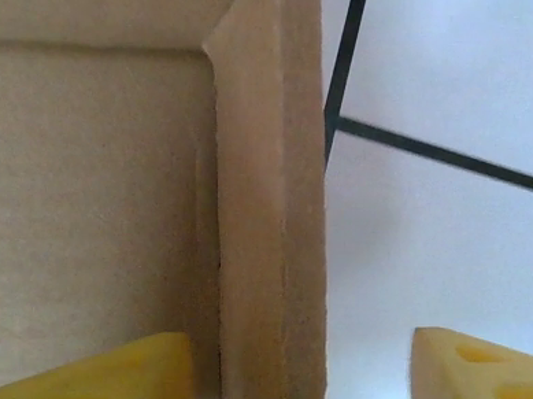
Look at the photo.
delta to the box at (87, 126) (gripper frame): Left: 4.1 cm; up: 3.1 cm; forward: 2.9 cm.
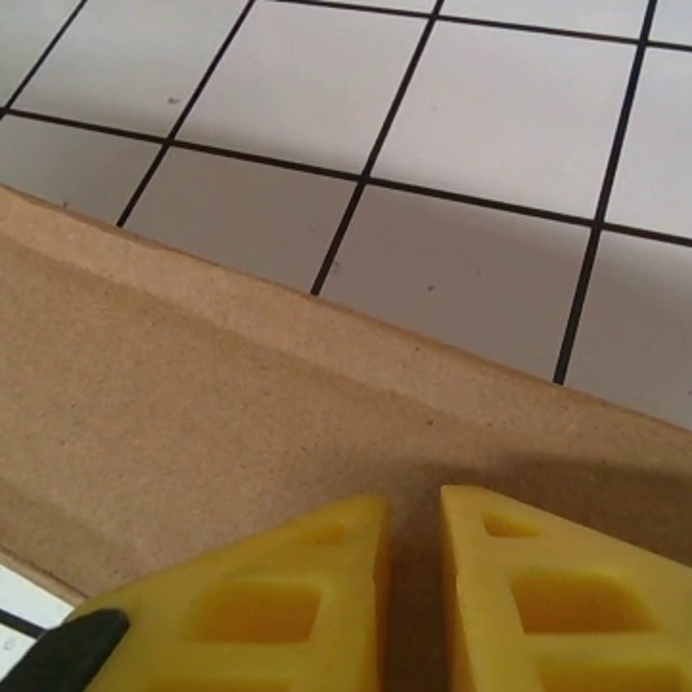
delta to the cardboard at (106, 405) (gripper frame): Left: 4.5 cm; up: 0.4 cm; forward: 2.0 cm.
